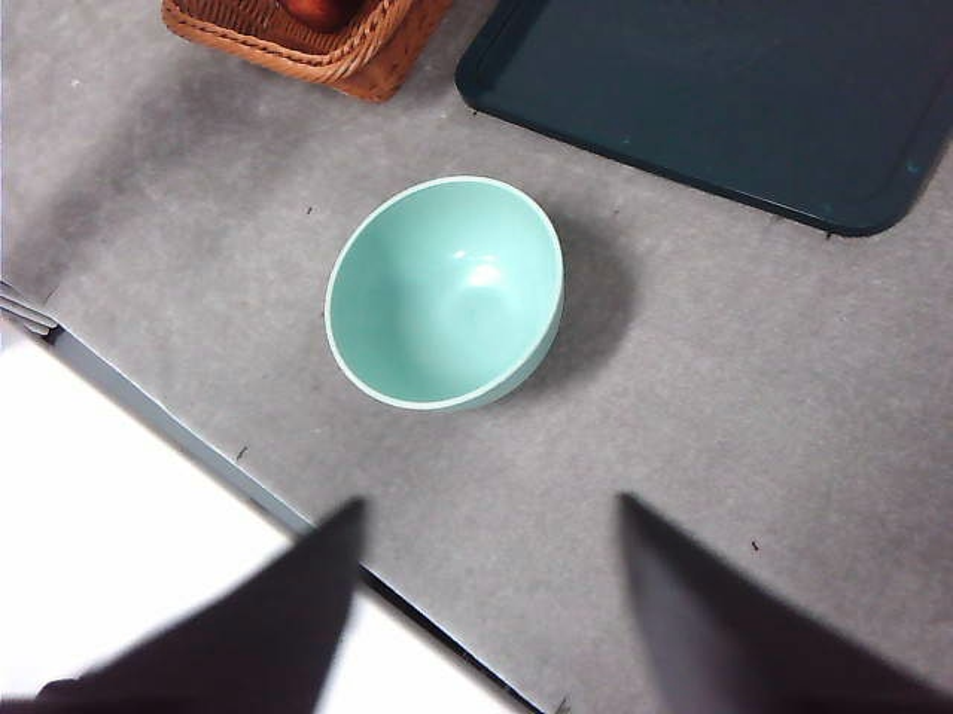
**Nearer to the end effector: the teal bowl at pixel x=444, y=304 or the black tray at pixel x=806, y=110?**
teal bowl

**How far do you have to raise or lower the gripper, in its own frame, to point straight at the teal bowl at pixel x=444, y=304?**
3.4 cm down

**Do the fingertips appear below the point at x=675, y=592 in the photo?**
no

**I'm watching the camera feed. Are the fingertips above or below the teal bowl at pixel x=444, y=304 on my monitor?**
below

